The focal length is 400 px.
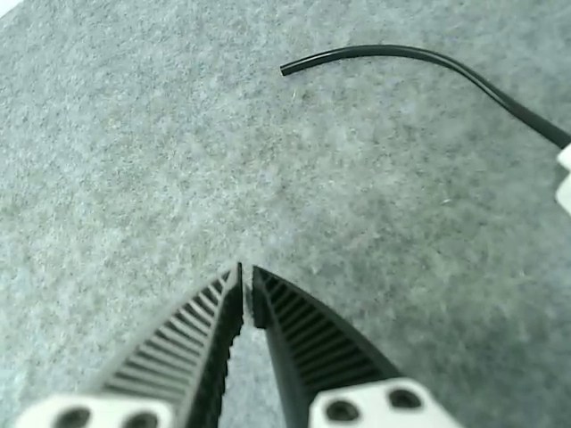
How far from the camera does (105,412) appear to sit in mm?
70

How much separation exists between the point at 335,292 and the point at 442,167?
57 millimetres

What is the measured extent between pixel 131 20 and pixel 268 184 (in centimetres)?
14.1

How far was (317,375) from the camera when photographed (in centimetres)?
8.4

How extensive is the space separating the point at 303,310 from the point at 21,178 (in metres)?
0.19

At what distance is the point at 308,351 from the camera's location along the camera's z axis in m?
0.09

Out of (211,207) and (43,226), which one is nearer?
(211,207)

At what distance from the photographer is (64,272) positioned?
0.19 metres

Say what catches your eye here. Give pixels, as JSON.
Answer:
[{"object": "loose black cord", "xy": [384, 53]}]

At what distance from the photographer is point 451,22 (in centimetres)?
15.6

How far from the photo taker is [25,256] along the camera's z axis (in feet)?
0.67

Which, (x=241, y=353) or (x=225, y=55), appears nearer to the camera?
(x=241, y=353)

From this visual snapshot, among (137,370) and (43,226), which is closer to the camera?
(137,370)

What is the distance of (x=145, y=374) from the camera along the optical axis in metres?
0.08

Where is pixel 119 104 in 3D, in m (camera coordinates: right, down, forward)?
(-0.081, -0.054, 0.211)

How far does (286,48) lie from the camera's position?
0.597 feet

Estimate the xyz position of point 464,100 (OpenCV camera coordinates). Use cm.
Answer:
(6.7, -3.8, 14.6)
